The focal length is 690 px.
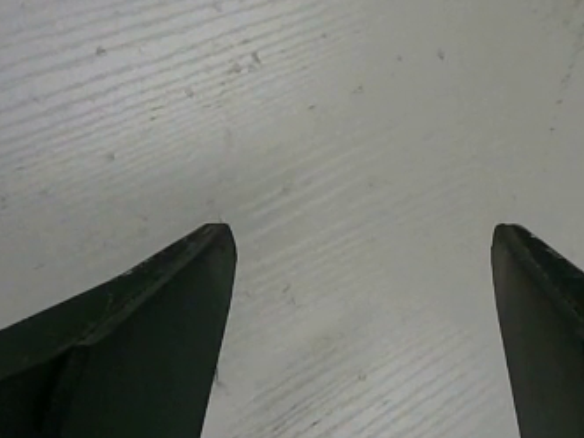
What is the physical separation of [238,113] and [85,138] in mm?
43

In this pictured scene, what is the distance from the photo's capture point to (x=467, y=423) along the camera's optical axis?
22.6 centimetres

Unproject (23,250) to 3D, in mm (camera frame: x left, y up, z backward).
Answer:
(66, -7, -181)

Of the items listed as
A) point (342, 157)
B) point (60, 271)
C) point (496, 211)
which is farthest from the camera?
point (496, 211)

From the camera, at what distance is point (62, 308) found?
0.103 metres

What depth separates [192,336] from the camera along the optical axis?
127 millimetres

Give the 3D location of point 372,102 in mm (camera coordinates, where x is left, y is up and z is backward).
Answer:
(-26, 38, -221)

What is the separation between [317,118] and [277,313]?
61mm

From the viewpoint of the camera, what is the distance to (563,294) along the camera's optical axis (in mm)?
96

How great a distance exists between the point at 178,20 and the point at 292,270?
8.0 cm

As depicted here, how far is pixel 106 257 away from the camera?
18.8 centimetres

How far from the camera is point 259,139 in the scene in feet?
0.675

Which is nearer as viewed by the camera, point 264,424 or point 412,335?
point 264,424

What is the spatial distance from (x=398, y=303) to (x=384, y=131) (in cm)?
5.6

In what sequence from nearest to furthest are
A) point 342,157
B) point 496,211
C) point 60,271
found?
1. point 60,271
2. point 342,157
3. point 496,211

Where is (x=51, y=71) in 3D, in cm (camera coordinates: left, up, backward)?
(6.2, 3.9, -18.6)

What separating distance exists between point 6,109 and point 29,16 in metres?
0.026

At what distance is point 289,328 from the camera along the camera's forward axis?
205mm

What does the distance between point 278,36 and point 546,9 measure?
115 mm

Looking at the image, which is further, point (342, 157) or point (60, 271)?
point (342, 157)

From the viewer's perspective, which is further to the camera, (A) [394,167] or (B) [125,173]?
(A) [394,167]

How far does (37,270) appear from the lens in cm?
18.2

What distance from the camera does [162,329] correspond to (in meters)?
0.110
